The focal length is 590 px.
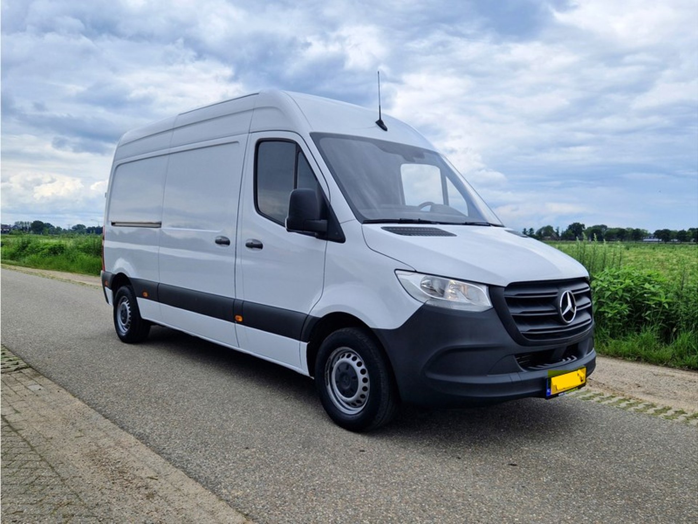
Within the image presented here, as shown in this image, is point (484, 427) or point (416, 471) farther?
point (484, 427)

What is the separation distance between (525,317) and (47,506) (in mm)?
3032

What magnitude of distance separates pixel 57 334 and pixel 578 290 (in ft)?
22.2

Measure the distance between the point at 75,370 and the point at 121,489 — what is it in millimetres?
3153

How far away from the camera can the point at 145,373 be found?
19.6ft

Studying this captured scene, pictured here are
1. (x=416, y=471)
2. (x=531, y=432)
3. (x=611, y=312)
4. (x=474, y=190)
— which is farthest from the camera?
(x=611, y=312)

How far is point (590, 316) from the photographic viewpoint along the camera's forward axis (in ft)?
15.1

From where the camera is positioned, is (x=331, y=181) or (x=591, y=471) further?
(x=331, y=181)

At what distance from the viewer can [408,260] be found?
3887 mm

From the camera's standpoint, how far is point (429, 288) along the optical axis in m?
3.81

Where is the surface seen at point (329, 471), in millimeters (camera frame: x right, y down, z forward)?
(-122, 1283, 3607)

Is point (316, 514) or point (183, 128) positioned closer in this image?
point (316, 514)

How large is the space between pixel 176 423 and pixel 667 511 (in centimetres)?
329

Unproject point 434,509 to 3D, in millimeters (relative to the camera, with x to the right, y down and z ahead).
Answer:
(455, 1317, 3137)

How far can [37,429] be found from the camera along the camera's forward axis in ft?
14.1

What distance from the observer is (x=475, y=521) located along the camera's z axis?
3.02m

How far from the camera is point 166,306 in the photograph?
261 inches

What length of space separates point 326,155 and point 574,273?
209cm

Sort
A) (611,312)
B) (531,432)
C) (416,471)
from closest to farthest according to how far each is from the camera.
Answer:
(416,471) → (531,432) → (611,312)

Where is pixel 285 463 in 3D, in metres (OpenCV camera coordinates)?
(-0.40, 1.27, 3.72)

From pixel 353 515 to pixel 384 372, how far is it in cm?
115

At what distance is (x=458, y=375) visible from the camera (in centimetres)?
382

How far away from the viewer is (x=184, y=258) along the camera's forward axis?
20.3ft
